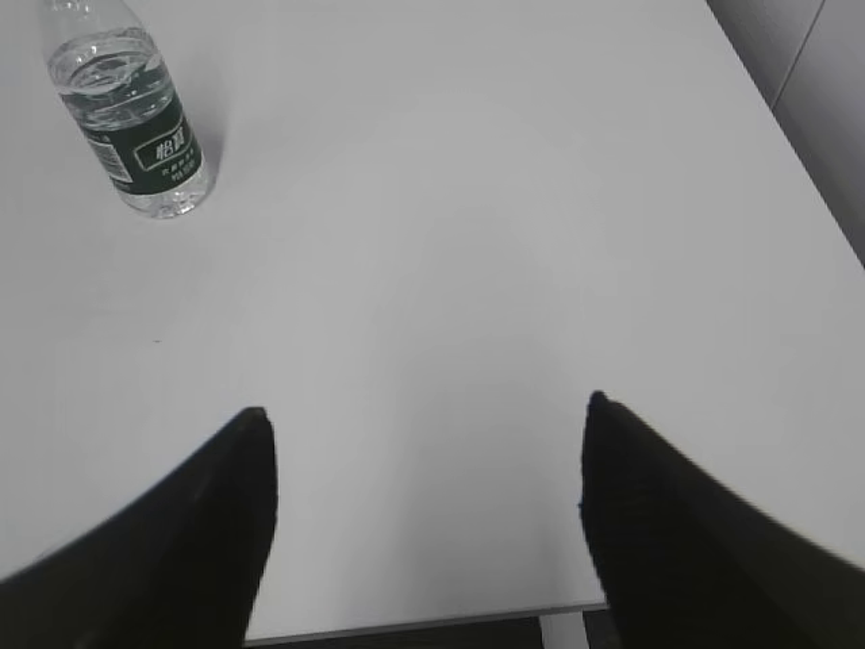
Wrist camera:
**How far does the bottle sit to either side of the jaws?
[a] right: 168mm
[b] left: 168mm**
[b]

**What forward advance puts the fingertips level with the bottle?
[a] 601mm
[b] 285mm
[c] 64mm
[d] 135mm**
[b]

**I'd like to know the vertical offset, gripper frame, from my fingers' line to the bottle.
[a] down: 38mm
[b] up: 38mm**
[b]

